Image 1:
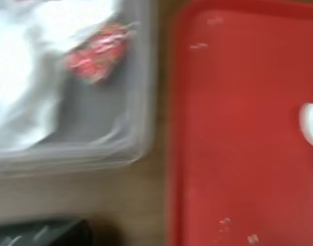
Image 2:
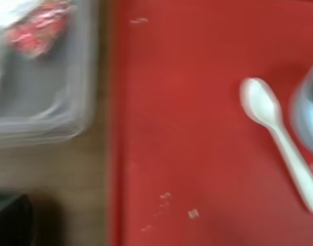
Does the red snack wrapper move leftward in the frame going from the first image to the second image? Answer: yes
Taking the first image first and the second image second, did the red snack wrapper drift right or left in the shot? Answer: left
